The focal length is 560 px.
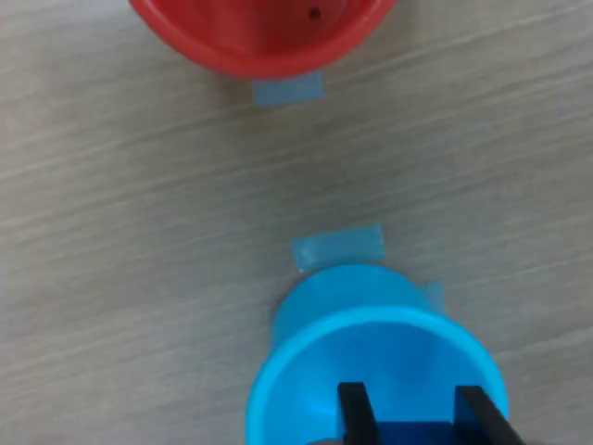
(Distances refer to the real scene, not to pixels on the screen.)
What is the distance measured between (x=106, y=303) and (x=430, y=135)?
17.6 centimetres

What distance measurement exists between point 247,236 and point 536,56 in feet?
0.507

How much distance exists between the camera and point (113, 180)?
0.265 m

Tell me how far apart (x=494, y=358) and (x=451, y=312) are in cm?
3.5

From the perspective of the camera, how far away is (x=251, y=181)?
0.874ft

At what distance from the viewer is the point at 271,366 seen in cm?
21.0

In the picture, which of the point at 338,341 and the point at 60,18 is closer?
the point at 60,18

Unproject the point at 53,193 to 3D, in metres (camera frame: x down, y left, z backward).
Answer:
(-0.014, 0.113, -0.265)

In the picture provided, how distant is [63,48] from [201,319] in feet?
0.458

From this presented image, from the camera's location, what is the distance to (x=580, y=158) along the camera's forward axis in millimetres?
268

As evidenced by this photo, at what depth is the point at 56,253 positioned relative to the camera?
273mm

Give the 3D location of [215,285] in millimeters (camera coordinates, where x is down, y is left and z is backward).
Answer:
(30, 40, -280)

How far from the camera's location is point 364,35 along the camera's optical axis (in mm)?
180

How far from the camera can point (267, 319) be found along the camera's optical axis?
0.285 metres

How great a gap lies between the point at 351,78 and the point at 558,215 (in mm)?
120

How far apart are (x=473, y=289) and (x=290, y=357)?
0.119 m

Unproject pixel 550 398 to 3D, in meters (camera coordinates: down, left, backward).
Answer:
(0.092, -0.135, -0.302)

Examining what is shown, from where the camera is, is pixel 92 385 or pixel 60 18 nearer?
pixel 60 18

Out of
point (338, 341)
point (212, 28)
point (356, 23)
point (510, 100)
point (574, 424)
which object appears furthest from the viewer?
point (574, 424)

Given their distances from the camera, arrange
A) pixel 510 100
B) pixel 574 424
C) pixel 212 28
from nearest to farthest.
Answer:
pixel 212 28
pixel 510 100
pixel 574 424

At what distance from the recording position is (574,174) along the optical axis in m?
0.270

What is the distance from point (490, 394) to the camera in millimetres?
216

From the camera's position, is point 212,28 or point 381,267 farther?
point 381,267
